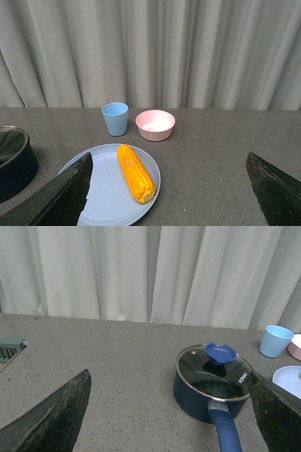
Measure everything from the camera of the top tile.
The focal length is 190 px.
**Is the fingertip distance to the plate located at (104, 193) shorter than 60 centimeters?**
Yes

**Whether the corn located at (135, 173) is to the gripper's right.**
No

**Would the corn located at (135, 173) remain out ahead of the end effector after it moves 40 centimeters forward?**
No

